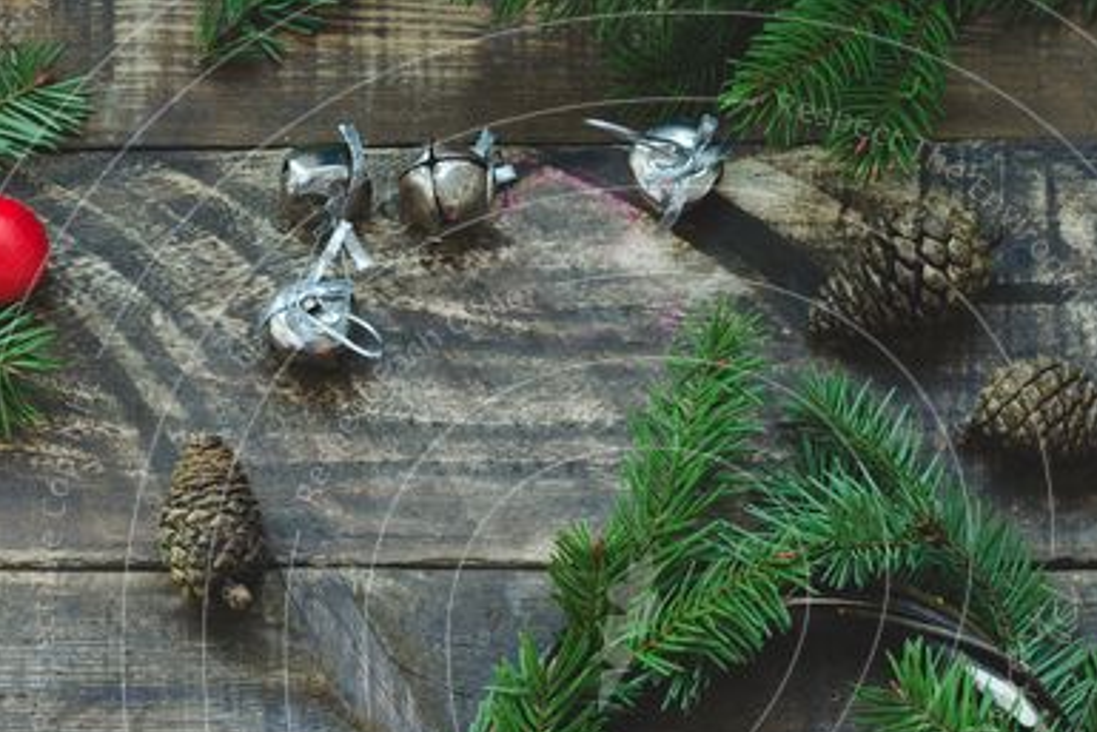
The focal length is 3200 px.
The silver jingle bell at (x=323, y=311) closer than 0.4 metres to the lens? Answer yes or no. no
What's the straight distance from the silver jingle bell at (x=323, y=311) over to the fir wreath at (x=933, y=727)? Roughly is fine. about 0.22 metres
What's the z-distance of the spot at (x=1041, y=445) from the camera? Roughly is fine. about 0.92 metres
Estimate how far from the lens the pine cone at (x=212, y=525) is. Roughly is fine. about 0.92 metres
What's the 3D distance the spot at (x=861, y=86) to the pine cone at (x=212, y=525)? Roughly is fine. about 0.23 metres
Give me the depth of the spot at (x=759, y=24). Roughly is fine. about 0.93 metres
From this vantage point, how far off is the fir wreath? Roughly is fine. about 0.89 metres
